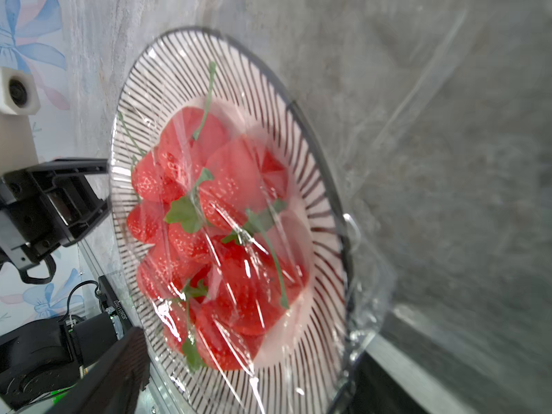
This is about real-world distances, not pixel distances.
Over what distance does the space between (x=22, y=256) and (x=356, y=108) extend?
0.23 meters

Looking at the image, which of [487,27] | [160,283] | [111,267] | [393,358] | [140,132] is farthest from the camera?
[111,267]

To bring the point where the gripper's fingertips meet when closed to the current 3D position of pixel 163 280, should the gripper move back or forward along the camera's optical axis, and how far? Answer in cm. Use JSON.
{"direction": "forward", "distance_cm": 3.8}

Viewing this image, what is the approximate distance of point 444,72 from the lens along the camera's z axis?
81 millimetres

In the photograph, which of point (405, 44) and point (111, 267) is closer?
point (405, 44)

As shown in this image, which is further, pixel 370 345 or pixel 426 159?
pixel 370 345

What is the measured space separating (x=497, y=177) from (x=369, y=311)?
0.205 ft

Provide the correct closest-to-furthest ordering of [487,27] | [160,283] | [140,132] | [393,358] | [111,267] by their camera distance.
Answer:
1. [487,27]
2. [393,358]
3. [160,283]
4. [140,132]
5. [111,267]

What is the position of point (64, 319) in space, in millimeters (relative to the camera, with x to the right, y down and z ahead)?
(-343, 172, 328)

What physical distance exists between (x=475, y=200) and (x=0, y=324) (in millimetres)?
822

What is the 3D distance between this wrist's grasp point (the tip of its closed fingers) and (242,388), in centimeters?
6.2

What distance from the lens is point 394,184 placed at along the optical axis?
0.09 m

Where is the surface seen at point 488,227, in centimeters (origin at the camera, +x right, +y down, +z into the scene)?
(6.4, 0.6, 8.2)

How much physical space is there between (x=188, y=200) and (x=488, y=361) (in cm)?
12.9

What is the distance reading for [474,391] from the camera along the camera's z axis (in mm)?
91

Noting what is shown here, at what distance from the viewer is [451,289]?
9.0 centimetres

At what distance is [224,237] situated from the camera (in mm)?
107

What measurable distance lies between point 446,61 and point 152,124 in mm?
161

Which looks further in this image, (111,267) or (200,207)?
(111,267)

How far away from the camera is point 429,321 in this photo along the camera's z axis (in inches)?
3.75

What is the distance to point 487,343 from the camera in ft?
0.28

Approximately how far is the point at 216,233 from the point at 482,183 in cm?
9.7

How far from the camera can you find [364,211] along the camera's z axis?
0.333 feet

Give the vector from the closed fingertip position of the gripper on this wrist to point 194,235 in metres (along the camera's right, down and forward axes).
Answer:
(-0.029, -0.037, 0.022)

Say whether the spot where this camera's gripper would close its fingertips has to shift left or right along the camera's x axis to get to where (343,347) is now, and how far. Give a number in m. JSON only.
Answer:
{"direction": "right", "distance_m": 0.039}

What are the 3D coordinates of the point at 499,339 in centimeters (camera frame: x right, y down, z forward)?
(6.9, 3.9, 8.5)

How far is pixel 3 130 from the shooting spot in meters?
0.15
